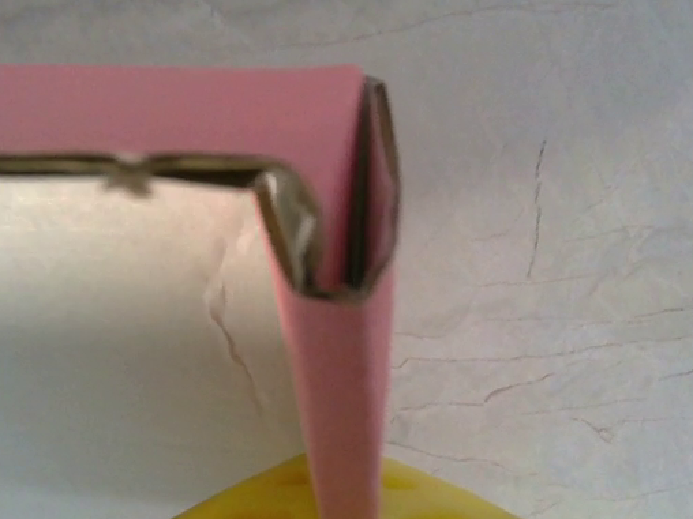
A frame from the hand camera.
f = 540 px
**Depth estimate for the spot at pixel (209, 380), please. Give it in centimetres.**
15.7 centimetres

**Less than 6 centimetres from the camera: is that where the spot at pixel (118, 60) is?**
No

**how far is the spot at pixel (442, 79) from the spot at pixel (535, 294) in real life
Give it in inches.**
3.1 inches

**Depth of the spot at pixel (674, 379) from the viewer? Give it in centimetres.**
21.0 centimetres

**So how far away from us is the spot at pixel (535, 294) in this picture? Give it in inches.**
7.4 inches

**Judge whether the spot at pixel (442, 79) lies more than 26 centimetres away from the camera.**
No

